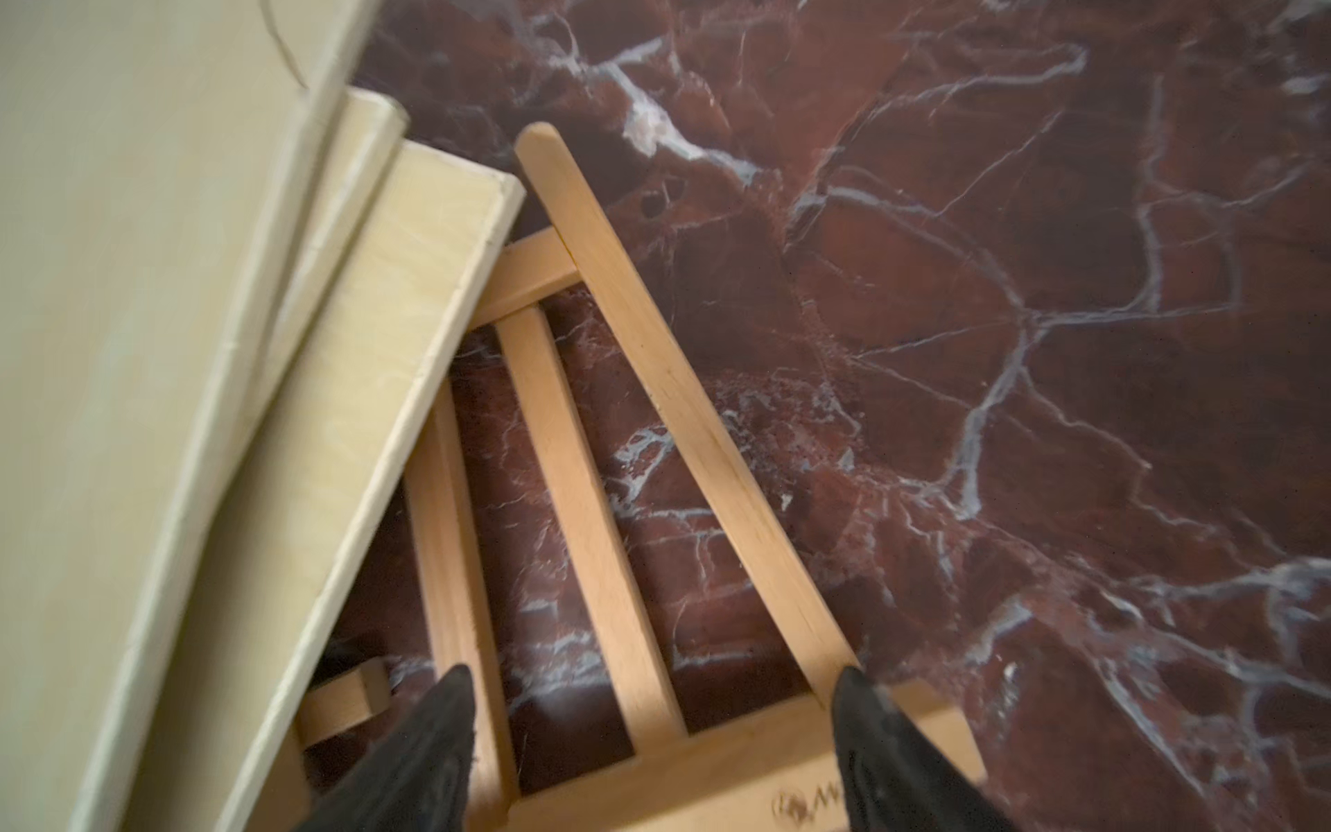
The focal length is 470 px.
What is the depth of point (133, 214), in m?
0.15
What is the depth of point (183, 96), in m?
0.15
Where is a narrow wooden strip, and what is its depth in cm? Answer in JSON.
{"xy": [640, 680], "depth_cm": 17.1}
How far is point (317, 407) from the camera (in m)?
0.14
